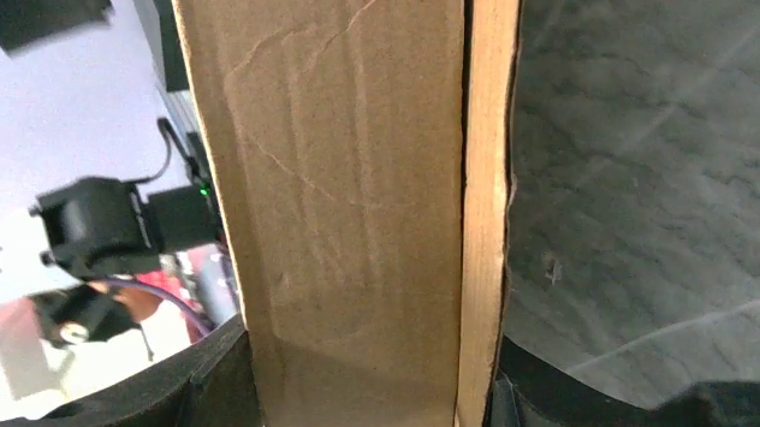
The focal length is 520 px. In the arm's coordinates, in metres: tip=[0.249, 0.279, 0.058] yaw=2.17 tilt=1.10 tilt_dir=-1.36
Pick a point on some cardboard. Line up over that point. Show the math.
Cardboard: pixel (322, 41)
Spot straight below the gripper: (489, 271)
Gap right in the image ≈ 0.024 m, ignoring height (the point only appears left of the landing spot because of the viewpoint)
Gap up in the image ≈ 0.078 m
Image right, in the arm's axes = (cos(yaw), sin(yaw)) = (cos(2.17), sin(2.17)) = (-0.564, 0.826)
Image up, in the arm's axes = (-sin(yaw), cos(yaw)) = (-0.826, -0.564)
Move = gap right × image right + gap up × image up = 0.024 × (-0.564, 0.826) + 0.078 × (-0.826, -0.564) = (-0.078, -0.024) m
Goal = tip + move = (0.249, 0.279) + (-0.078, -0.024) = (0.171, 0.255) m
Length of the move = √((-0.078)² + (-0.024)²) = 0.082 m
Lined up before moving (within 0.02 m)? 0.082 ≥ 0.02, so no
